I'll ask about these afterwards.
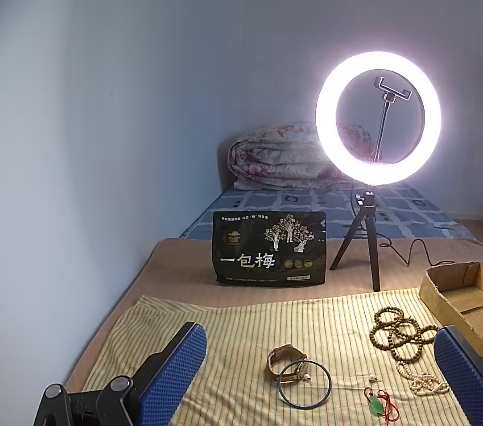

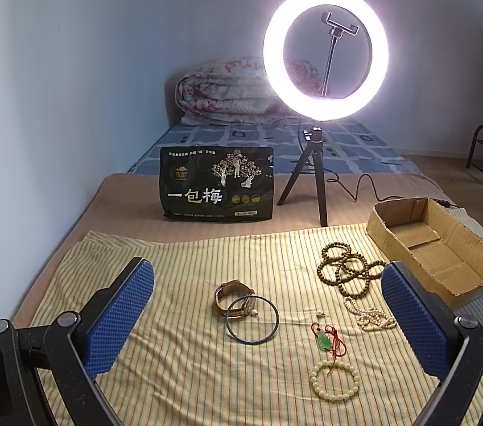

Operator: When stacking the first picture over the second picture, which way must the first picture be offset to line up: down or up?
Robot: Up.
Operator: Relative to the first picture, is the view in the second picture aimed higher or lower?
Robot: Lower.
